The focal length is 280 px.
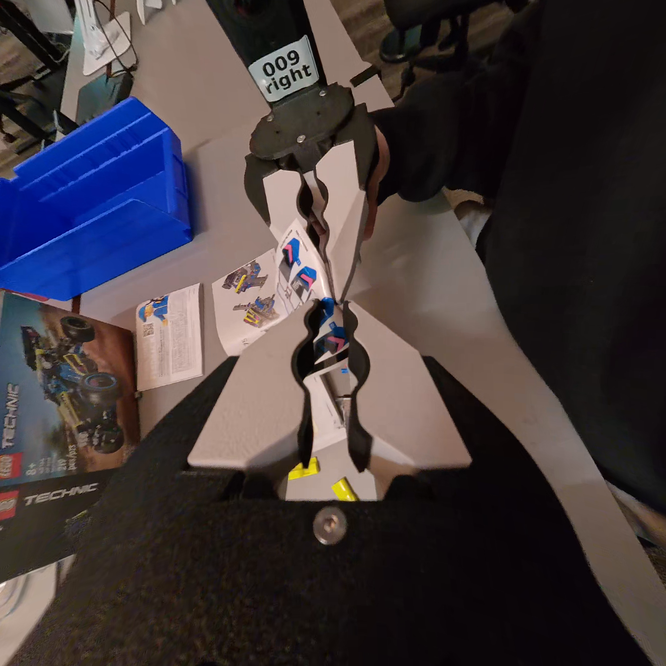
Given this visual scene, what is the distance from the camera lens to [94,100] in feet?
2.38

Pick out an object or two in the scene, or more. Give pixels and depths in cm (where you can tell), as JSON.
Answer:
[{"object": "grey table", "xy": [414, 274], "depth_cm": 32.0}, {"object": "open instruction booklet", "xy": [245, 299], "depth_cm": 36.5}, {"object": "toy-set box", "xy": [65, 378], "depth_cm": 30.2}, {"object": "blue bin", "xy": [90, 216]}, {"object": "leaflet", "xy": [169, 342], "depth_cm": 38.4}]

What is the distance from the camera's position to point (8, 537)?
0.731 feet

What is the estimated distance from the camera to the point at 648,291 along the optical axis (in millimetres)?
148

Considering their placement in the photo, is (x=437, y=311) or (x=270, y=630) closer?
(x=270, y=630)

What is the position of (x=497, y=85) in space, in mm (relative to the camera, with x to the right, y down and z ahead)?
(147, -222, 250)

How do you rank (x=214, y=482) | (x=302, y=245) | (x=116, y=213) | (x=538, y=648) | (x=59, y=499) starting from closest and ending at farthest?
(x=538, y=648)
(x=214, y=482)
(x=302, y=245)
(x=59, y=499)
(x=116, y=213)

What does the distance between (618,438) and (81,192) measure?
801 mm

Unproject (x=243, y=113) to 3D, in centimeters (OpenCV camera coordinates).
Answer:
(-16.3, -40.1, 51.1)

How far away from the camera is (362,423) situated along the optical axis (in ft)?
0.24

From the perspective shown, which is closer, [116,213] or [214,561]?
[214,561]

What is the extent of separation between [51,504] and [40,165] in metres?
0.53

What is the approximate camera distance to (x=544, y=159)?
0.633 feet

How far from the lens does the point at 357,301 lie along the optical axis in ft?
1.08

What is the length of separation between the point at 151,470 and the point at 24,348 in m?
0.35

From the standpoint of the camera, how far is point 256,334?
0.34 metres

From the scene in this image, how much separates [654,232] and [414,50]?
1.77 metres

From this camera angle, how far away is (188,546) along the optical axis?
47mm
